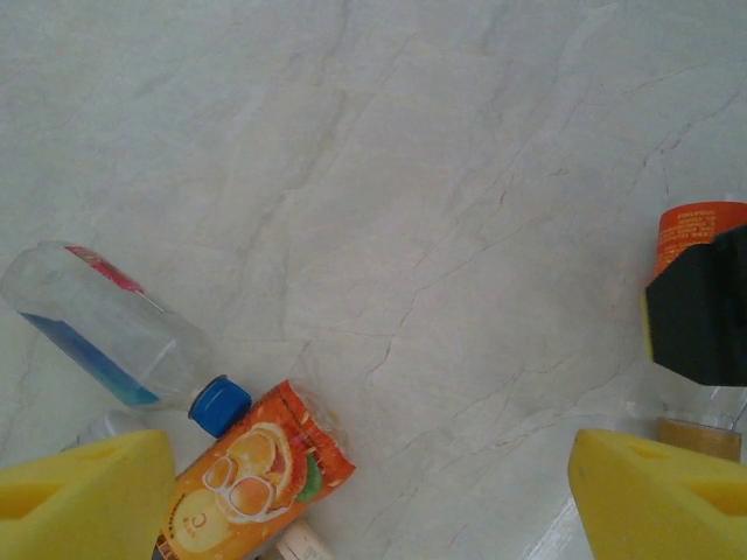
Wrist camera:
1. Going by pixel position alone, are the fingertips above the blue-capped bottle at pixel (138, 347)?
no
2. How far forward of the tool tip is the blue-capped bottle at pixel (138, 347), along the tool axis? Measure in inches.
5.9 in
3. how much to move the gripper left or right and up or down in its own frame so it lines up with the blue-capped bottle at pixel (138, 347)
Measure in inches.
left 5.2 in and down 3.0 in
